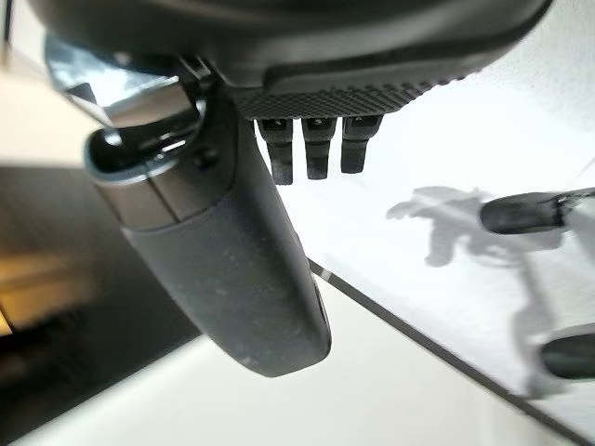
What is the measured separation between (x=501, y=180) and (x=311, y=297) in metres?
0.597

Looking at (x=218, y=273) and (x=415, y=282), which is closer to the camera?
(x=218, y=273)

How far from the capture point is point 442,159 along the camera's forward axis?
56.2 cm

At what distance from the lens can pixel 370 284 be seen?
0.735m

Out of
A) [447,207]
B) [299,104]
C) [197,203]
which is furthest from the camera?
[447,207]

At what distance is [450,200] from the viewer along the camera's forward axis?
22.81 inches

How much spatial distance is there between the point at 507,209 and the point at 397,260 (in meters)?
0.257

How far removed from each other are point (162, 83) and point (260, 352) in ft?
0.241

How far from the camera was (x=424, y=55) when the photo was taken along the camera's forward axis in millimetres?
50

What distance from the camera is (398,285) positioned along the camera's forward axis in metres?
0.693

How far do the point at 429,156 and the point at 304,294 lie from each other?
0.584 metres

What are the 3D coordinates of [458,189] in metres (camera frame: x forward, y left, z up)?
(0.566, -0.325, 0.087)

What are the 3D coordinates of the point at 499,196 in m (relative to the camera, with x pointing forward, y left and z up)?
(0.533, -0.383, 0.068)

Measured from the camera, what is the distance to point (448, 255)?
2.010 feet

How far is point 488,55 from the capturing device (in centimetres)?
5.1

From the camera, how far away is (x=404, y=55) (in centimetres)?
5.0

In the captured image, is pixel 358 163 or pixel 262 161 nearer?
pixel 262 161

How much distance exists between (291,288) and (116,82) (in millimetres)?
57

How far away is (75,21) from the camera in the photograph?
3.9cm

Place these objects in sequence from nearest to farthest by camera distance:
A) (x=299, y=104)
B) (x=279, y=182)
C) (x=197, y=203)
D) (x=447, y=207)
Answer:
(x=197, y=203)
(x=299, y=104)
(x=279, y=182)
(x=447, y=207)

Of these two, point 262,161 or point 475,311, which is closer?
point 262,161

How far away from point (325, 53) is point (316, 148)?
114 mm

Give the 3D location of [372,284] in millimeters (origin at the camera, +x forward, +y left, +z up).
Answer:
(733, -197, -137)
